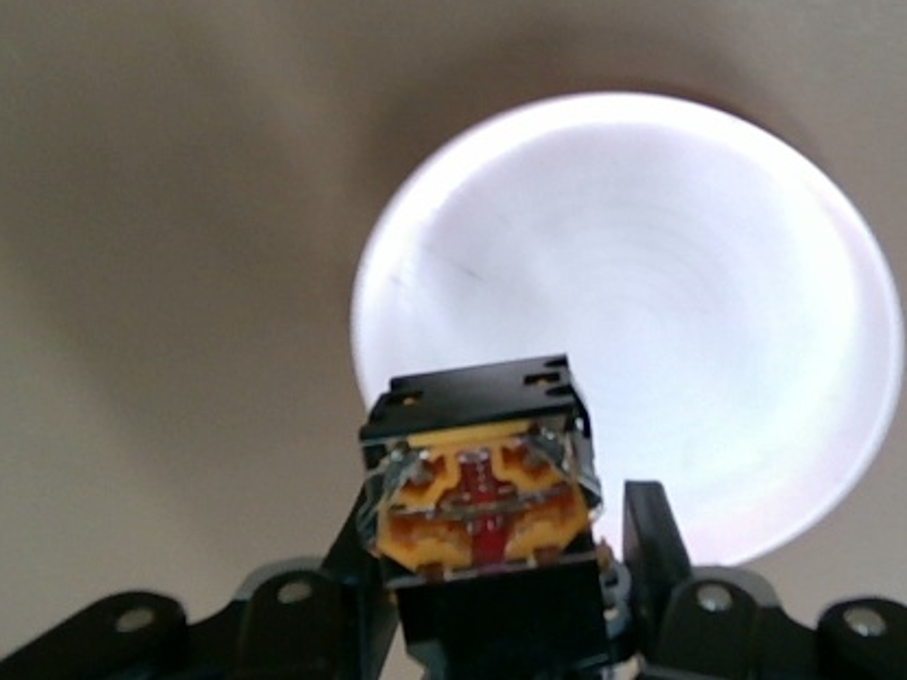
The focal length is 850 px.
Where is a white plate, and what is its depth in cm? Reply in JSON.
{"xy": [630, 232], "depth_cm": 28.6}
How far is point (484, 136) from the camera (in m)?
0.270
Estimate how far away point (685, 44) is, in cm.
27.0
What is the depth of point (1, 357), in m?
0.336
